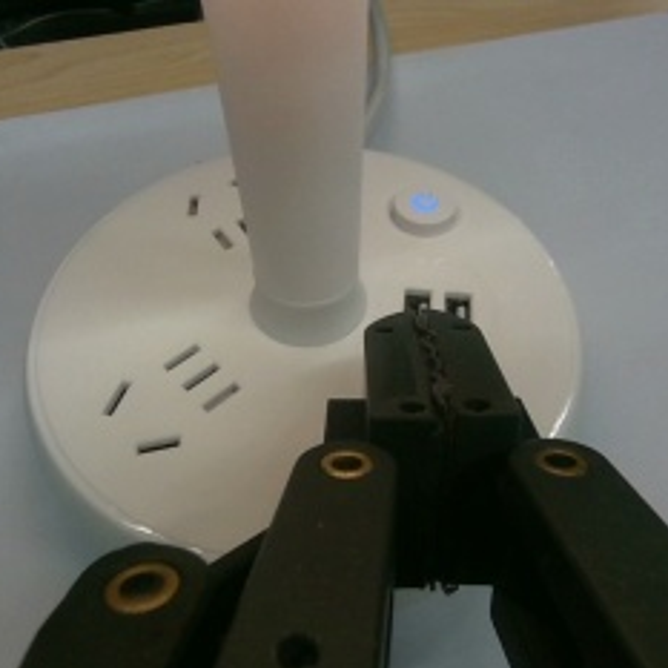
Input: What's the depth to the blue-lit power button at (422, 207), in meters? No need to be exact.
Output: 0.15 meters
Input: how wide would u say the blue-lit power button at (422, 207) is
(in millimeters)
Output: 16 millimeters
